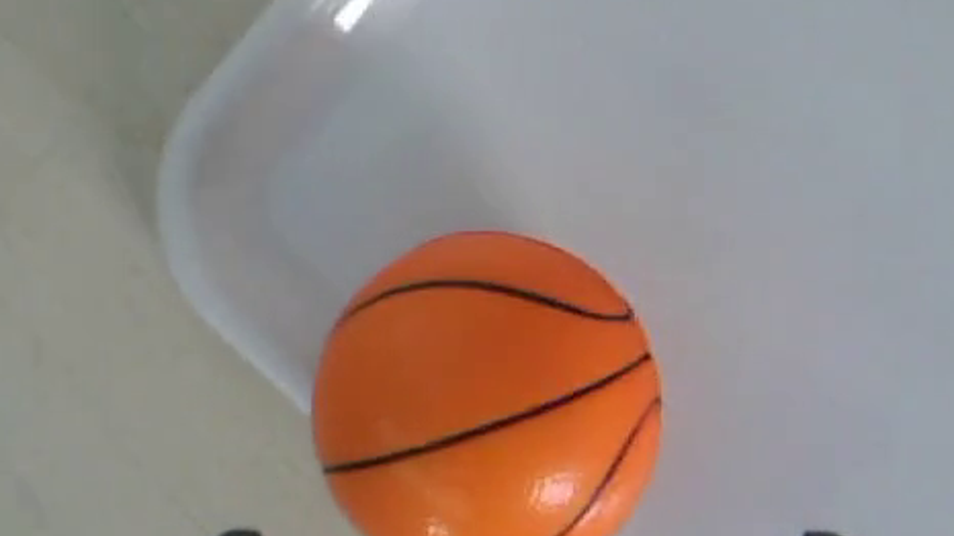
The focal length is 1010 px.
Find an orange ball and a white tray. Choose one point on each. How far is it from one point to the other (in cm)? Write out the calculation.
Orange ball: at (488, 387), depth ≈ 14.3 cm
White tray: at (871, 138), depth ≈ 19.2 cm
Gap across the image ≈ 8.3 cm
Depth gap = 19.2 - 14.3 = 4.9 cm
Total distance = √(gap across the image² + depth gap²) = √(8.3² + 4.9²) = 9.6 cm
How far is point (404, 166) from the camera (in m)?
0.202
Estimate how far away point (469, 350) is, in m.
0.144
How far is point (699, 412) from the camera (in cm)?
19.9
